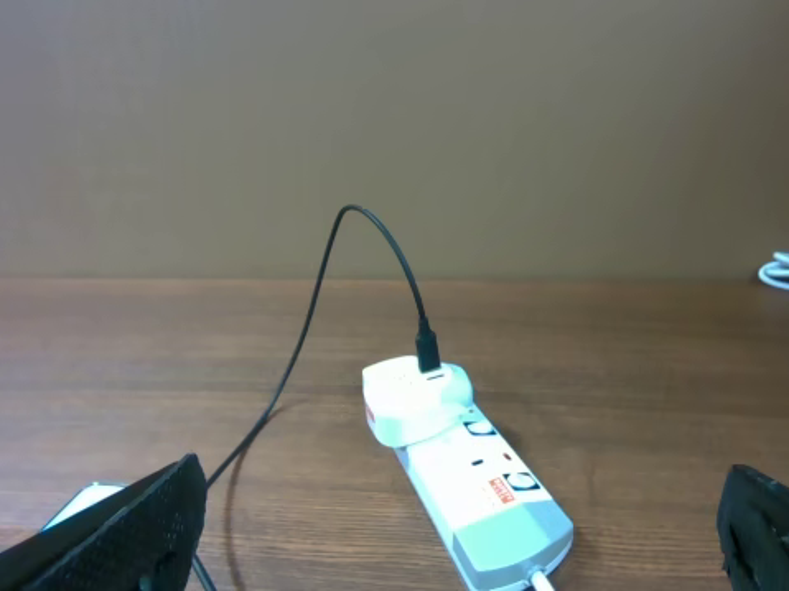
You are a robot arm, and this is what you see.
What is the depth gap between the gripper fingertips and the white power strip located at (503, 524), along the approach direction only? Tell me briefly.

13.8 cm in the pointing direction.

What is the depth gap between the gripper fingertips and the white plug located at (419, 402), along the approach direction only? Tell me briefly.

20.7 cm in the pointing direction.

The white plug located at (419, 402), left or right of the fingertips, and how much? Tell me briefly.

About 2.9 cm to the left.

how much do i slide the jaws over and up or down so they're lined up on the white power strip located at (503, 524)
Tell me briefly.

Translate 2.1 cm to the right and 16.2 cm down.

